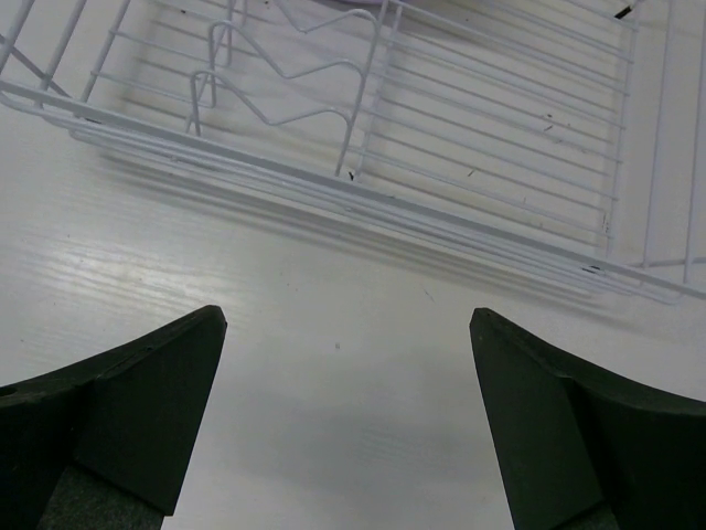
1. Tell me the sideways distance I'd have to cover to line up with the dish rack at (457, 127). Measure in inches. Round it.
right 3
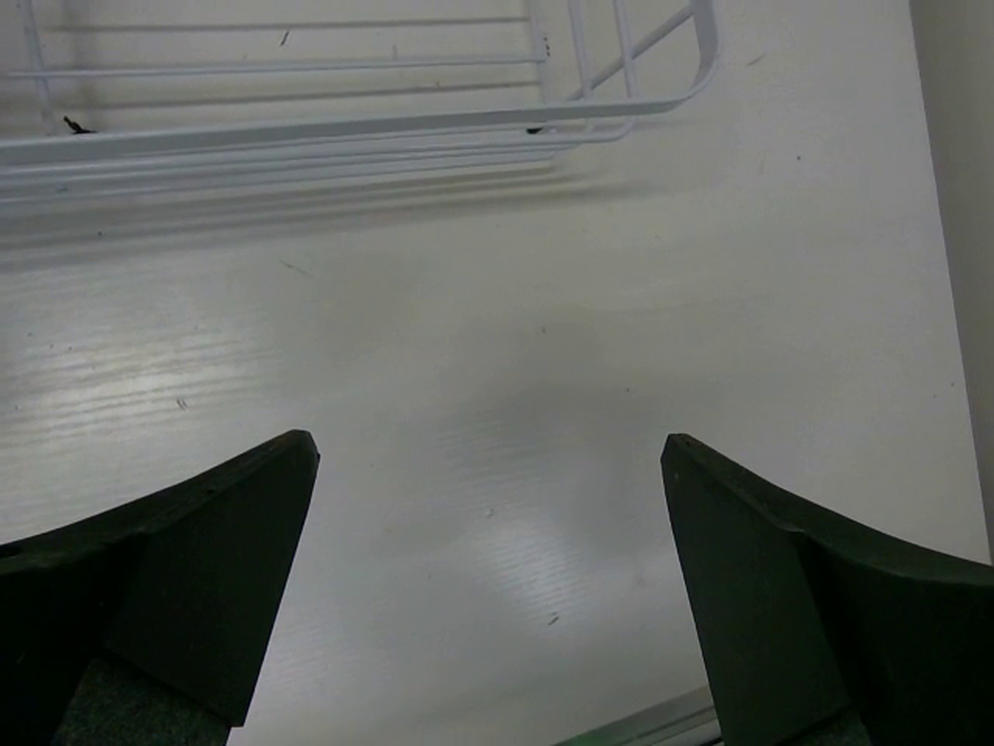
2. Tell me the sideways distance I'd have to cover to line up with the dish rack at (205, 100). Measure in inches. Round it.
left 5
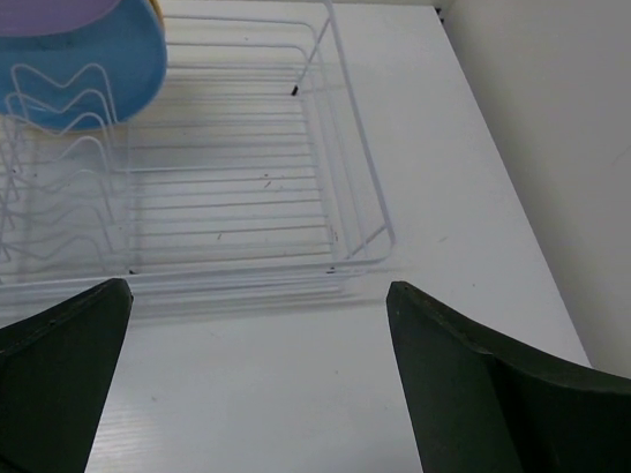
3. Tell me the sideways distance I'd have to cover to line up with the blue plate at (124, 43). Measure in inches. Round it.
left 5
